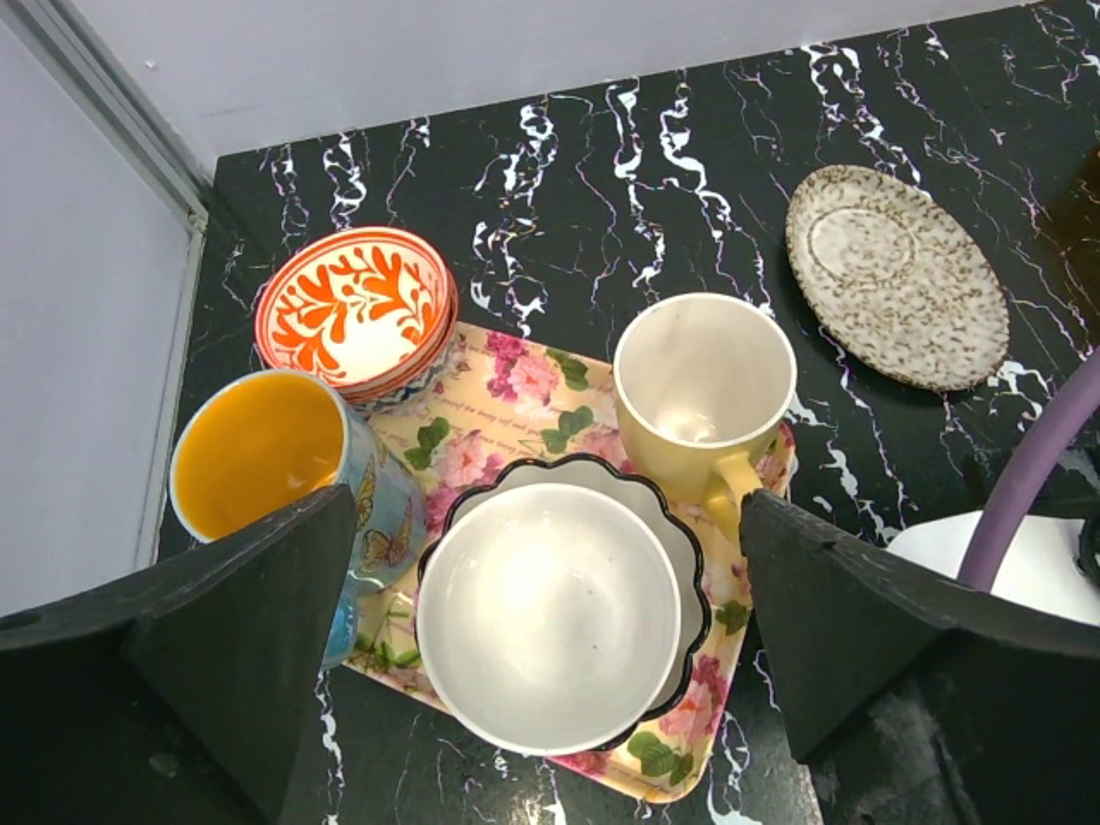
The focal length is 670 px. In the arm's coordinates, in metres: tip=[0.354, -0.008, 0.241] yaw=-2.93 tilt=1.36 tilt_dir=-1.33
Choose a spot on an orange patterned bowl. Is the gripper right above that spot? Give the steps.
Orange patterned bowl: pixel (356, 310)
Going straight down, the gripper lands at: (602, 653)
Gap right in the image ≈ -0.152 m
Gap up in the image ≈ 0.210 m
Image right, in the arm's axes = (cos(yaw), sin(yaw)) = (cos(-2.93), sin(-2.93)) = (-0.978, -0.210)
Image up, in the arm's axes = (-sin(yaw), cos(yaw)) = (0.210, -0.978)
Move = gap right × image right + gap up × image up = -0.152 × (-0.978, -0.210) + 0.210 × (0.210, -0.978) = (0.193, -0.173) m
Target = tip + move = (0.354, -0.008) + (0.193, -0.173) = (0.547, -0.181) m
Length of the move = √(0.193² + (-0.173)²) = 0.259 m
Lined up (within 0.02 m)? 0.259 ≥ 0.02, so no
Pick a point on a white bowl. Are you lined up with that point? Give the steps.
White bowl: pixel (547, 609)
Going straight down, the gripper lands at: (602, 653)
Gap right in the image ≈ -0.028 m
Gap up in the image ≈ 0.022 m
Image right, in the arm's axes = (cos(yaw), sin(yaw)) = (cos(-2.93), sin(-2.93)) = (-0.978, -0.210)
Image up, in the arm's axes = (-sin(yaw), cos(yaw)) = (0.210, -0.978)
Move = gap right × image right + gap up × image up = -0.028 × (-0.978, -0.210) + 0.022 × (0.210, -0.978) = (0.032, -0.016) m
Target = tip + move = (0.354, -0.008) + (0.032, -0.016) = (0.386, -0.024) m
Length of the move = √(0.032² + (-0.016)²) = 0.036 m
Lined up (within 0.02 m)? 0.036 ≥ 0.02, so no
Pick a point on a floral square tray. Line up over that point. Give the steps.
Floral square tray: pixel (509, 399)
Going straight down, the gripper lands at: (602, 653)
Gap right in the image ≈ -0.056 m
Gap up in the image ≈ 0.155 m
Image right, in the arm's axes = (cos(yaw), sin(yaw)) = (cos(-2.93), sin(-2.93)) = (-0.978, -0.210)
Image up, in the arm's axes = (-sin(yaw), cos(yaw)) = (0.210, -0.978)
Move = gap right × image right + gap up × image up = -0.056 × (-0.978, -0.210) + 0.155 × (0.210, -0.978) = (0.087, -0.140) m
Target = tip + move = (0.354, -0.008) + (0.087, -0.140) = (0.441, -0.148) m
Length of the move = √(0.087² + (-0.140)²) = 0.165 m
Lined up before moving (within 0.02 m)? 0.165 ≥ 0.02, so no
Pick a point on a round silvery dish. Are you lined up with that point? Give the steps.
Round silvery dish: pixel (896, 279)
Going straight down, the gripper lands at: (602, 653)
Gap right in the image ≈ 0.191 m
Gap up in the image ≈ 0.227 m
Image right, in the arm's axes = (cos(yaw), sin(yaw)) = (cos(-2.93), sin(-2.93)) = (-0.978, -0.210)
Image up, in the arm's axes = (-sin(yaw), cos(yaw)) = (0.210, -0.978)
Move = gap right × image right + gap up × image up = 0.191 × (-0.978, -0.210) + 0.227 × (0.210, -0.978) = (-0.139, -0.262) m
Target = tip + move = (0.354, -0.008) + (-0.139, -0.262) = (0.215, -0.270) m
Length of the move = √((-0.139)² + (-0.262)²) = 0.297 m
Lined up (within 0.02 m)? 0.297 ≥ 0.02, so no
